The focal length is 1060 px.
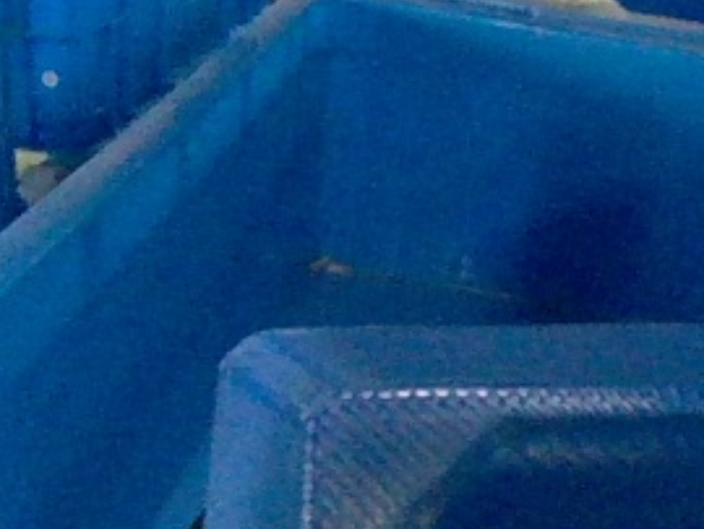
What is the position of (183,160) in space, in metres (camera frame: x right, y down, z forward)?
(-0.056, -0.035, 0.365)

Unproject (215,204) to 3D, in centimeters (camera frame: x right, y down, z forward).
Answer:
(-5.1, -2.3, 40.7)

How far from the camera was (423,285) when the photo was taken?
22.89 inches

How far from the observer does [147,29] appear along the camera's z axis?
0.763m

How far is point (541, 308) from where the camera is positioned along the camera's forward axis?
0.573 meters

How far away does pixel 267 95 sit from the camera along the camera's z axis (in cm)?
45.6

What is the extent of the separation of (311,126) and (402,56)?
2.31 inches

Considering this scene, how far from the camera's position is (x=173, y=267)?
1.224 feet

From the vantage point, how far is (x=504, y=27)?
519 mm

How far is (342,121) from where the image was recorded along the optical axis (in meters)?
0.557

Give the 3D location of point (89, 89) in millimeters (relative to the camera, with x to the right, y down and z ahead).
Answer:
(-165, -112, 692)

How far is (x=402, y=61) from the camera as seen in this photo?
0.536 metres

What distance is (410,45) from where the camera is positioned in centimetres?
53.2

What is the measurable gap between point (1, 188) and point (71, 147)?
160 millimetres
